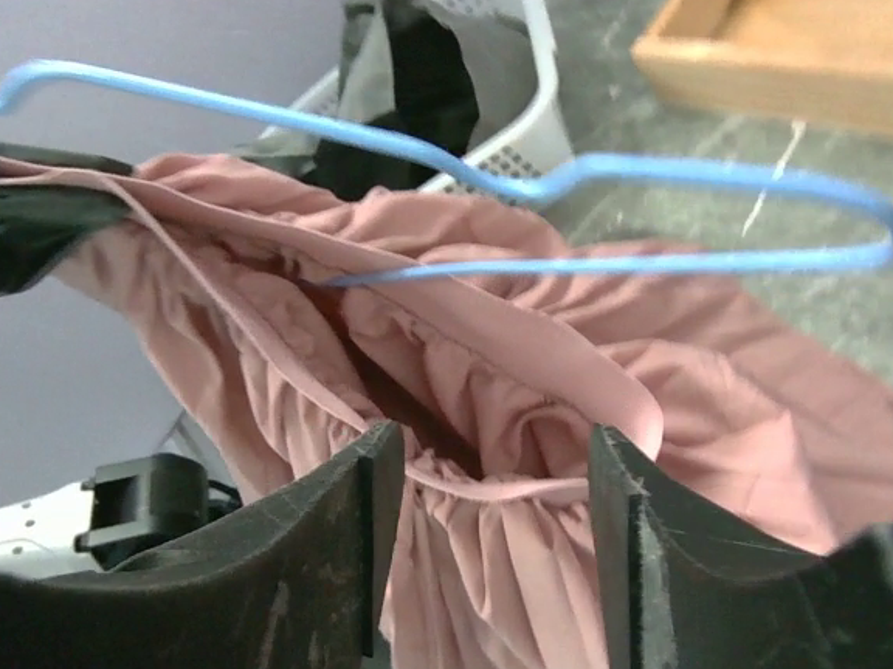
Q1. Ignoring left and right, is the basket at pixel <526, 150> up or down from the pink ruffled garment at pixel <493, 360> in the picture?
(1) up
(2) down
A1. 1

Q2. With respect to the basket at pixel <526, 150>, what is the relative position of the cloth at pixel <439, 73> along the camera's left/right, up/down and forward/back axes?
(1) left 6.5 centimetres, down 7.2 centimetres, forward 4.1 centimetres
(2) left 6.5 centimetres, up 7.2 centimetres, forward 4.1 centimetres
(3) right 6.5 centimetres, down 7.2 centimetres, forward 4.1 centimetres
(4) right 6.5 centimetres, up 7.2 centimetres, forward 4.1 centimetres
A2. 2

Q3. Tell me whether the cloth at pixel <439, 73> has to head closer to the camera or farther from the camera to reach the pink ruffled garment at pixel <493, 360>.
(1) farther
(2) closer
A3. 2

